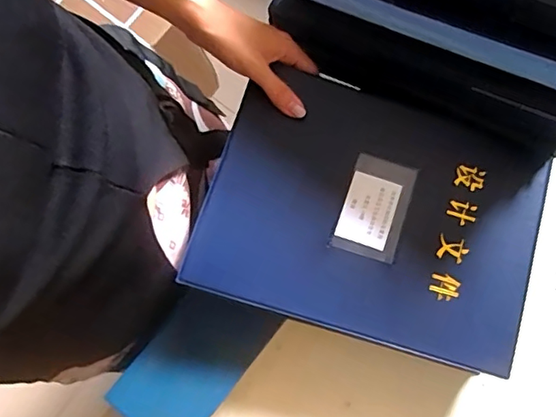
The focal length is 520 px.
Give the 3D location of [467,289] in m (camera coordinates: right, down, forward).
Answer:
(0.178, 0.076, 0.460)

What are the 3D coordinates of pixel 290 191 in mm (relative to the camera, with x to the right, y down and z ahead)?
(14, -16, 491)

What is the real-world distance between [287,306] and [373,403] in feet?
0.486

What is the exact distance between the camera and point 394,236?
1.556ft

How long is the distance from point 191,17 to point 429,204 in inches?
10.71

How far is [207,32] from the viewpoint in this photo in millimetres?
471

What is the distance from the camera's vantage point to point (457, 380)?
1.630 ft

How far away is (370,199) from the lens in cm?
48.2

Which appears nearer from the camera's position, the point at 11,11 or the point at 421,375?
the point at 11,11

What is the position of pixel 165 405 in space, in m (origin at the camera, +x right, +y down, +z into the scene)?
(-0.104, 0.191, 0.522)

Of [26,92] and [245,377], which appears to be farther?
[245,377]

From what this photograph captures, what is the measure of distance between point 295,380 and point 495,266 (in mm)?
231

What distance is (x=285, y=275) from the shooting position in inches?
18.61

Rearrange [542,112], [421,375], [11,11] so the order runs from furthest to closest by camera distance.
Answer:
[421,375] → [542,112] → [11,11]

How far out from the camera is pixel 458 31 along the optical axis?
419mm

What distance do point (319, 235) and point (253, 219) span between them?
2.46 inches

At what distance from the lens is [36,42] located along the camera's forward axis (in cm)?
26.9

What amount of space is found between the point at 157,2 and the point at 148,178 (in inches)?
6.01

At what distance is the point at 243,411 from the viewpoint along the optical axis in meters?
0.529

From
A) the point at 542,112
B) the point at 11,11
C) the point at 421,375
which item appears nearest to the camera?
the point at 11,11

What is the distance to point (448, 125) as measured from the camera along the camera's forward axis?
49.7 centimetres

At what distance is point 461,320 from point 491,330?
0.030m

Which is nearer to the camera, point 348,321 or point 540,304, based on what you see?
point 348,321
